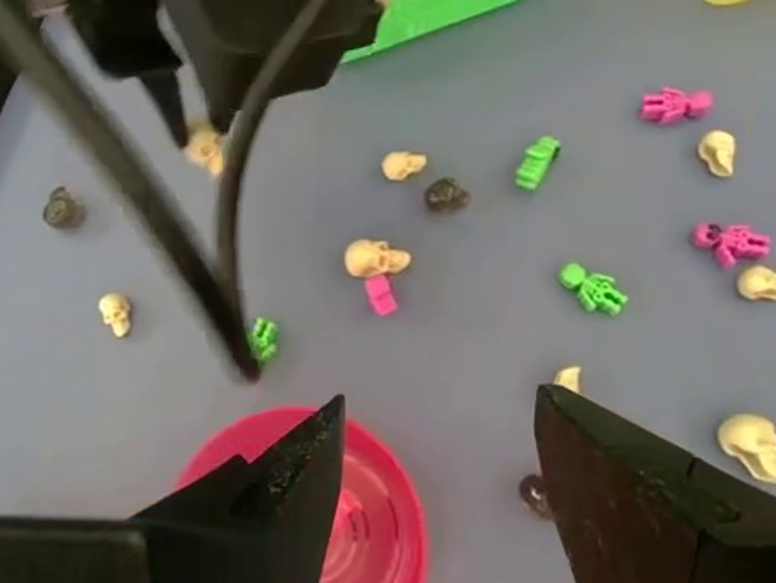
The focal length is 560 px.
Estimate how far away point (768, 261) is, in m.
0.28
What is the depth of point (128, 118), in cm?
36.7
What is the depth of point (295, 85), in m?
0.18
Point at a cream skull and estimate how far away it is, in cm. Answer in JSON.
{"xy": [747, 437], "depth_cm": 24.8}
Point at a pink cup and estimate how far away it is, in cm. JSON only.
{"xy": [376, 557], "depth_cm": 27.2}
